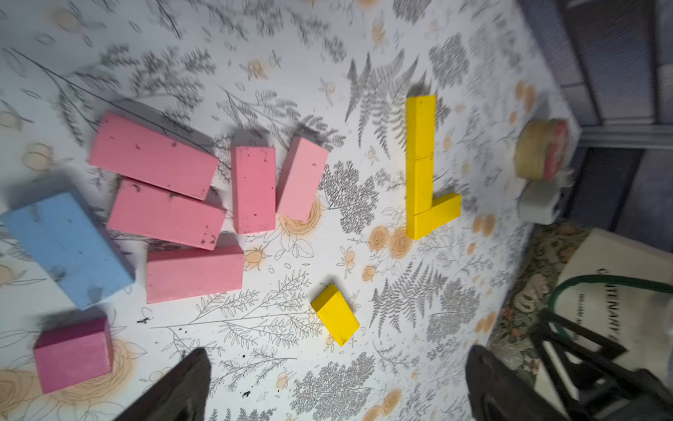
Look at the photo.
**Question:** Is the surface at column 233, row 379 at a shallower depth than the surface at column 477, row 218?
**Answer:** Yes.

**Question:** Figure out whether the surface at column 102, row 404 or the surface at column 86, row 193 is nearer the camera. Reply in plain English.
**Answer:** That would be the surface at column 86, row 193.

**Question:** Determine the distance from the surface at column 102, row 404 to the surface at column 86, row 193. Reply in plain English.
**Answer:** Straight line: 0.138 m.

